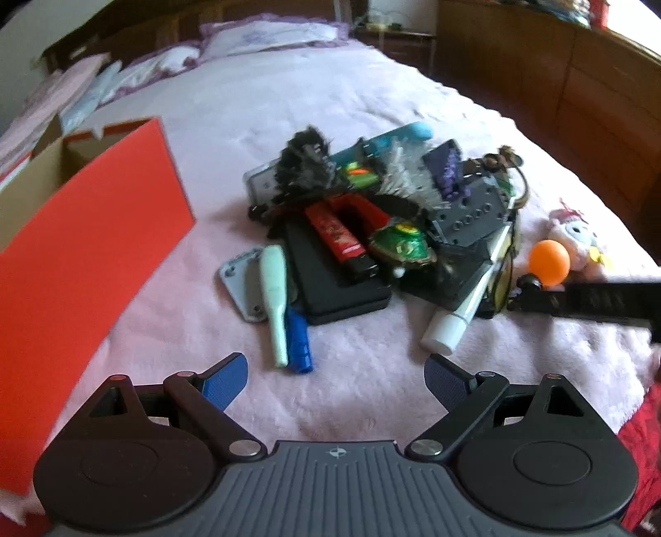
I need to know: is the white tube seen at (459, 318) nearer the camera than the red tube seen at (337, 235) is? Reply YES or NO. YES
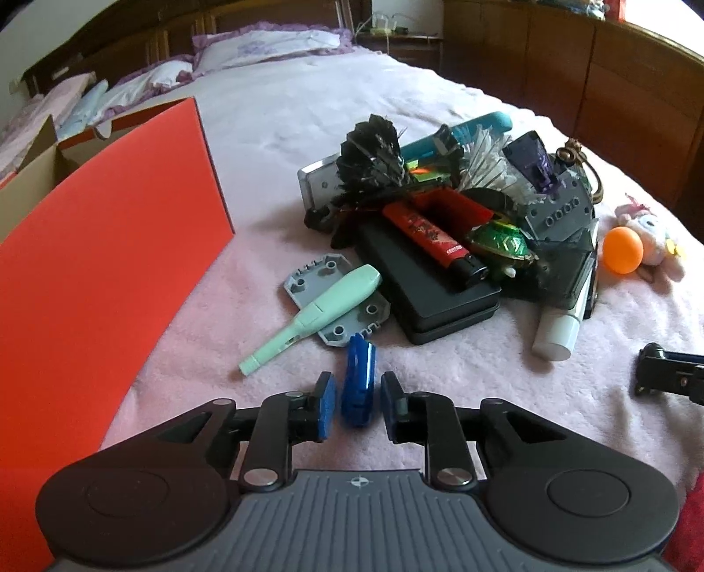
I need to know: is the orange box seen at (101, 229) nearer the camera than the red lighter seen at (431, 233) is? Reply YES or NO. YES
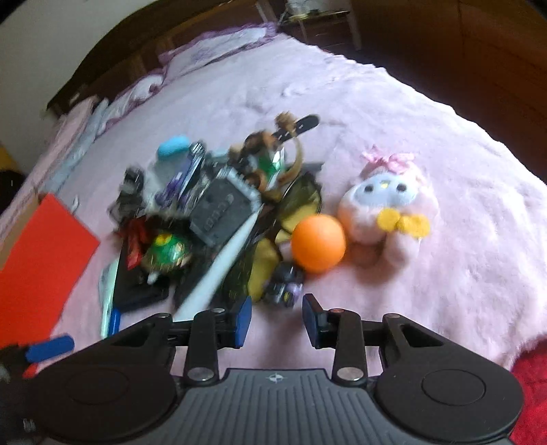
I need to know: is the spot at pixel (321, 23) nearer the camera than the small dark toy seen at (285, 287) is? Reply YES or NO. NO
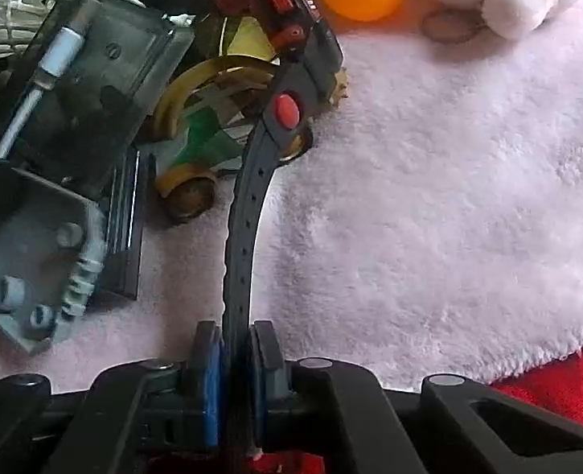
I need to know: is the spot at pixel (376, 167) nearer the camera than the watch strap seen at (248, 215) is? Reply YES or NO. NO
